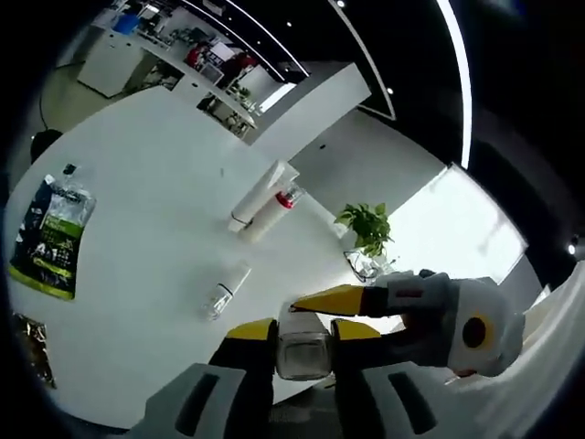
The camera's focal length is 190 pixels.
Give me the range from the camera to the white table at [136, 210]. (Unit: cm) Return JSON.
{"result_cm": 21.3}
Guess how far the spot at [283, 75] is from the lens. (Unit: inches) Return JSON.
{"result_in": 166.1}
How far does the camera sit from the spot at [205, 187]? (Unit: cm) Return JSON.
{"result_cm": 41.3}
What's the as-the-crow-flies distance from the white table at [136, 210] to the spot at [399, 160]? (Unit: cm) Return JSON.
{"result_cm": 317.9}
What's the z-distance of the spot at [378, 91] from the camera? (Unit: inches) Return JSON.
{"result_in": 96.4}
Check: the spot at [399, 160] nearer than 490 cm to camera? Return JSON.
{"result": true}
